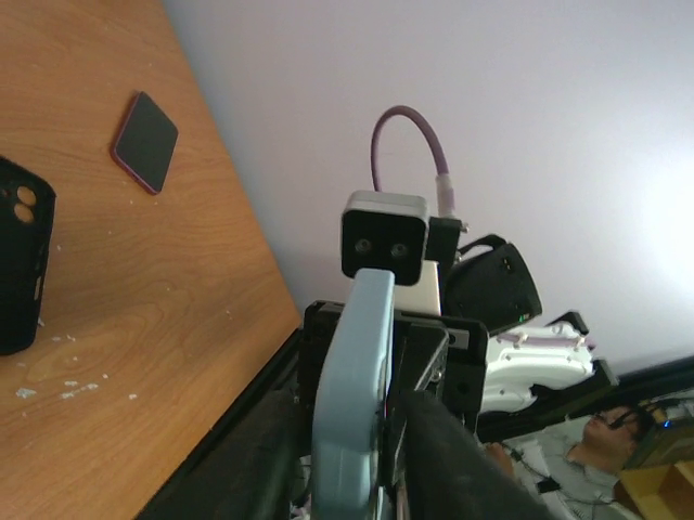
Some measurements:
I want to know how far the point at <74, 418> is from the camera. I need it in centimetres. Maybe 31.0 centimetres.
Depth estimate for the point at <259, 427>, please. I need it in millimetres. Its depth is about 76 millimetres.
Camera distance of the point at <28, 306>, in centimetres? Depth: 30.2 centimetres.
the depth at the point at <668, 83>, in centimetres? I'd say 64.4 centimetres.
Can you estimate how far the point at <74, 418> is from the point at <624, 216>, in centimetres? Best guess: 78.1 centimetres.
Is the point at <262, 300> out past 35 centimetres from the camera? Yes
